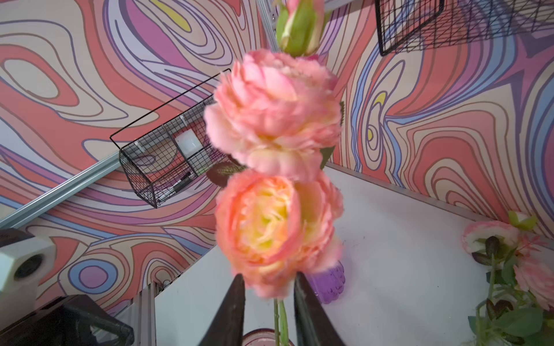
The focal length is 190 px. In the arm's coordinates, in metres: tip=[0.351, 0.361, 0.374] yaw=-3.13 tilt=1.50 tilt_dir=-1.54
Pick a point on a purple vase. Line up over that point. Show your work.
Purple vase: at (324, 285)
Spot straight below the gripper: (264, 285)
Gap right in the image ~ 0.010 m
Gap up in the image ~ 0.157 m
Image right, in the arm's axes = (cos(yaw), sin(yaw)) = (cos(-3.13), sin(-3.13)) = (-1.000, -0.012)
Image up, in the arm's axes = (-sin(yaw), cos(yaw)) = (0.012, -1.000)
Move = gap right * image right + gap up * image up = 0.010 * (-1.000, -0.012) + 0.157 * (0.012, -1.000) = (-0.008, -0.157) m
Goal = tip + move = (0.351, 0.361) + (-0.008, -0.157) = (0.343, 0.204) m
Distance to move = sqrt((-0.008)**2 + (-0.157)**2) = 0.157 m
Lined up to begin with (within 0.02 m)? 0.157 >= 0.02, so no
